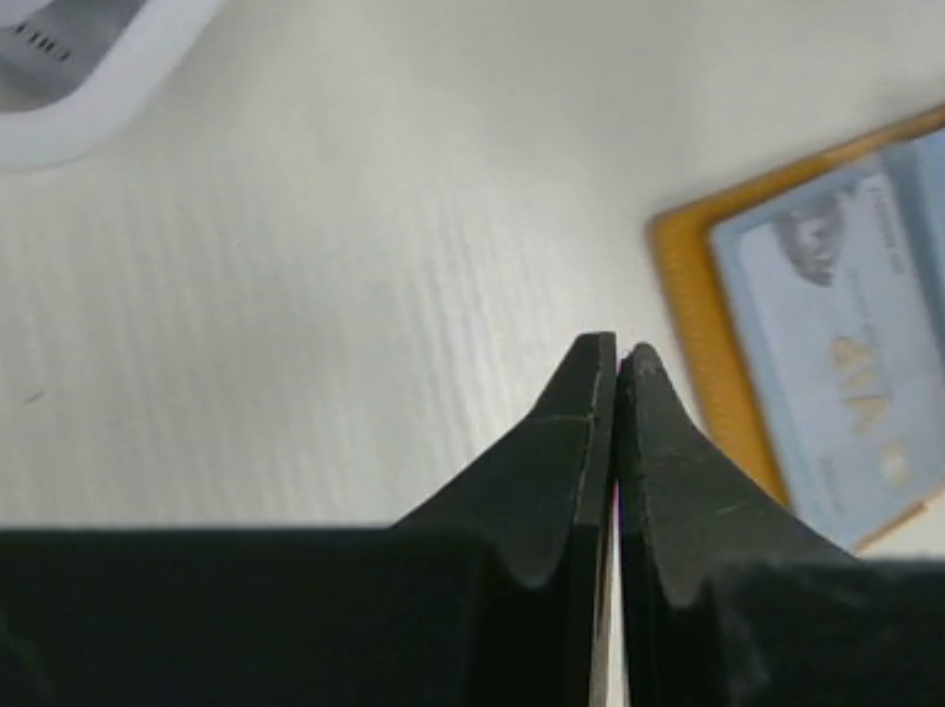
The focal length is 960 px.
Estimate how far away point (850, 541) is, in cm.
24.8
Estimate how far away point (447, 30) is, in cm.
20.8
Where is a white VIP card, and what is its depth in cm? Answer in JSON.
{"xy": [835, 330], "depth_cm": 24.8}
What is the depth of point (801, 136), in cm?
25.5
